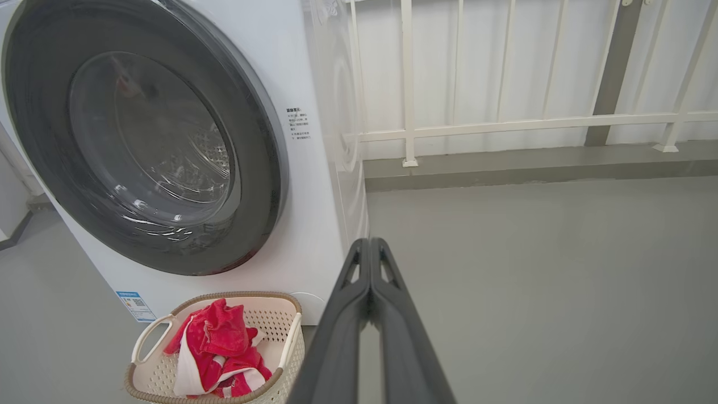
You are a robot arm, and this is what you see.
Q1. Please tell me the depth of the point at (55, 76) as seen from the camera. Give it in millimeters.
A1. The point at (55, 76) sits about 435 mm away.

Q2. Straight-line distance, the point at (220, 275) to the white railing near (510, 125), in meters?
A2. Estimated: 1.364 m.

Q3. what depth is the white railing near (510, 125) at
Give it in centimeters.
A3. Estimated at 134.5 cm.

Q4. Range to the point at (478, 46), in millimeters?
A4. 1331 mm.

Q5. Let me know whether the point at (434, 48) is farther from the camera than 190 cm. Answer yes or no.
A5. No

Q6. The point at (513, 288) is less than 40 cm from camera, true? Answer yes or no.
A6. No

